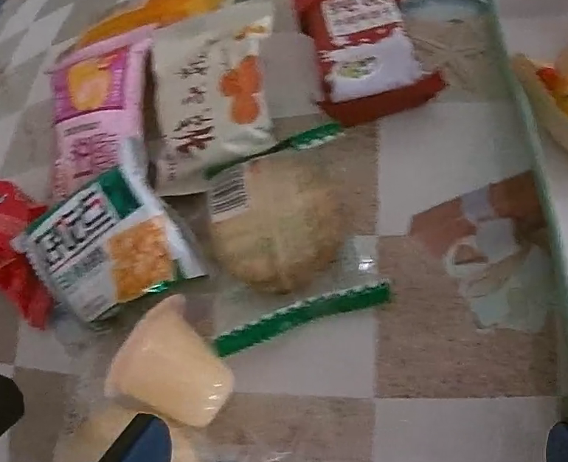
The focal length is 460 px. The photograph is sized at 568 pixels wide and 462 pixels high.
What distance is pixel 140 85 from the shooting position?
210 mm

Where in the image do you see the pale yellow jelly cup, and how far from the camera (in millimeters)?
(170, 367), 148 millimeters

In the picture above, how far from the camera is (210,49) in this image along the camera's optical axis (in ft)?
0.641

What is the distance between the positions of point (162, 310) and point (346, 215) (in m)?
0.079

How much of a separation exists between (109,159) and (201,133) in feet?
0.148

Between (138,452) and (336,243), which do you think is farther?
(336,243)

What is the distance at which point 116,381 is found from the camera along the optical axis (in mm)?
146

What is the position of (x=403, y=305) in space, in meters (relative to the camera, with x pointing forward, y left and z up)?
(0.158, -0.043, -0.027)

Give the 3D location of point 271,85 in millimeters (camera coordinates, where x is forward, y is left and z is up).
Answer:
(218, 8, 72)

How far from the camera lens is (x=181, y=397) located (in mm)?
148

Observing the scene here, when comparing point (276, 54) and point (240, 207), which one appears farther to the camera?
point (276, 54)

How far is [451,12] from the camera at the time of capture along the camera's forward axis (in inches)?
7.96

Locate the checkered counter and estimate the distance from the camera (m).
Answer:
(464, 369), 0.142 m

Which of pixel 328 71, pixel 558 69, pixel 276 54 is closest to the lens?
pixel 558 69

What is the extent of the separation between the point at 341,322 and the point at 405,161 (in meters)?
0.070

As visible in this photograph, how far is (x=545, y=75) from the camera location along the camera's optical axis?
0.130 metres

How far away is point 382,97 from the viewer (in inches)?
6.83

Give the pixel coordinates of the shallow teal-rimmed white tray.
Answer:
(556,273)

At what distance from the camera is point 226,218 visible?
17.1 centimetres

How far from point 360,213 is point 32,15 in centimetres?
41.9
